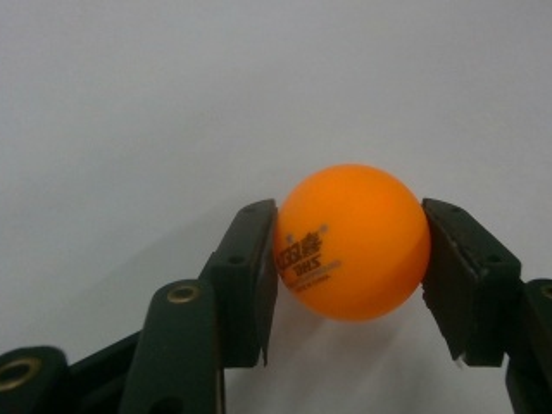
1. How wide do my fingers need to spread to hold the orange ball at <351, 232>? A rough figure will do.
~3cm
